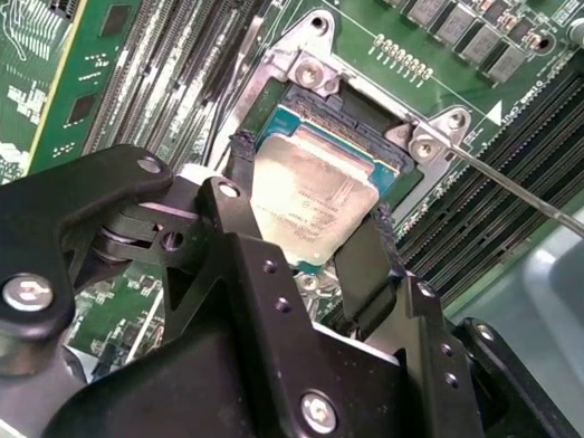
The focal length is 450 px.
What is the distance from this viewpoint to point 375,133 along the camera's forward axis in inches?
6.00

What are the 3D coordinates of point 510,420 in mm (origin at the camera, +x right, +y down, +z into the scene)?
(47, 43, 96)

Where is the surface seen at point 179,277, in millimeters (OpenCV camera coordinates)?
(-28, 14, 107)

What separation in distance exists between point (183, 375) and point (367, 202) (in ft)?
0.32

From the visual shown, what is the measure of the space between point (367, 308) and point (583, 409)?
74 mm

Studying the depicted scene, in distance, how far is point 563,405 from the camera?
5.58 inches

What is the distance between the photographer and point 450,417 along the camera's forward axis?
0.08 m

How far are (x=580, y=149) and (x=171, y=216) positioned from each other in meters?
0.14

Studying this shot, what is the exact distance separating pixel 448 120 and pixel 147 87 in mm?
100

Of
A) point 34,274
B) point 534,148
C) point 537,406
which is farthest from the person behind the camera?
point 534,148

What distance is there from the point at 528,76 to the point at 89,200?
13.6 cm

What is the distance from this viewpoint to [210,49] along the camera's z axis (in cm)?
13.9

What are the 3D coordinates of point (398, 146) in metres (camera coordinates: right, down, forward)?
(0.037, -0.025, 0.156)

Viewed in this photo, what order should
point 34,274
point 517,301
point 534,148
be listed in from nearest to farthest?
point 34,274 → point 534,148 → point 517,301

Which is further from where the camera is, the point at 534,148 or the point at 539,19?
the point at 534,148

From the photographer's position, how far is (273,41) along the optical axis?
13.9 centimetres

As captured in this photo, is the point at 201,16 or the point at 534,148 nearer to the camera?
the point at 201,16

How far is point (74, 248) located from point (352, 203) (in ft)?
0.30

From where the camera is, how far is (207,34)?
136 mm

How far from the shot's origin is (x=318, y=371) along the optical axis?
0.07 metres

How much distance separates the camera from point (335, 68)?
0.14 m

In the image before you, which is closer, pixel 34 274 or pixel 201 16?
pixel 34 274

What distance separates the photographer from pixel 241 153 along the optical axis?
0.13m
